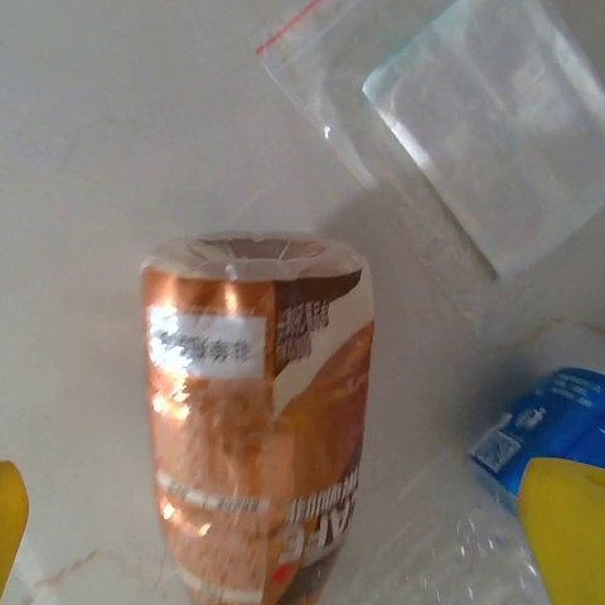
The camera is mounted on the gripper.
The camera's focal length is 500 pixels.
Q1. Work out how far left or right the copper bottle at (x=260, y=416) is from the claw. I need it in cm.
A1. 0.2 cm to the left

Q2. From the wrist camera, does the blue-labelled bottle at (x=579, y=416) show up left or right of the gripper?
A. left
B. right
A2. B

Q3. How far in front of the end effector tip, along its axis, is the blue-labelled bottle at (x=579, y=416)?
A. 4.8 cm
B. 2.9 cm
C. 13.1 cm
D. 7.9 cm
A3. A

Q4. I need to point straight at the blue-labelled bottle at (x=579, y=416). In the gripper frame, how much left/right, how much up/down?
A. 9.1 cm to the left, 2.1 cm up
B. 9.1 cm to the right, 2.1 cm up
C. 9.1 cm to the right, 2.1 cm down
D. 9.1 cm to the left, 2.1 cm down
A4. C

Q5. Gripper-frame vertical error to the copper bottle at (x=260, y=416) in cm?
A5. 0.4 cm up

